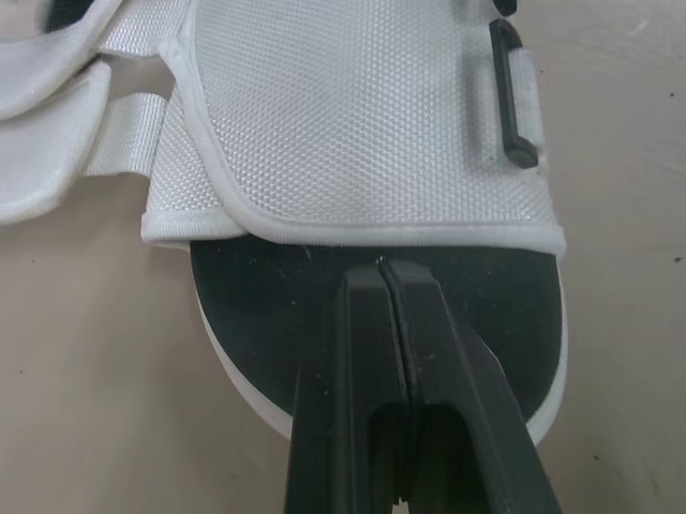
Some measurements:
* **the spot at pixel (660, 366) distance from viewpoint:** 10.8 cm.
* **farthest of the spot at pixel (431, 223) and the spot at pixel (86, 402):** The spot at pixel (86, 402).
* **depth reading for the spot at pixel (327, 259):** 10.1 cm.
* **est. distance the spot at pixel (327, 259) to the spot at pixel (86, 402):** 9.4 cm.
